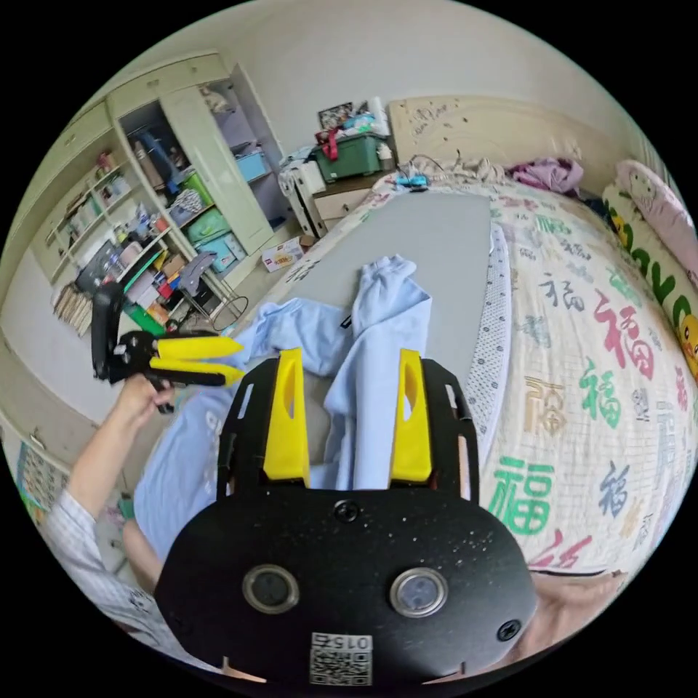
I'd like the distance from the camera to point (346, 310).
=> 0.39 metres
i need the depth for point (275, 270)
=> 1.63 metres
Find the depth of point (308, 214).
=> 1.43 metres
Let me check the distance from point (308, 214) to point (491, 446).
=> 1.84 metres
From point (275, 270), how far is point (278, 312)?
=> 1.46 metres
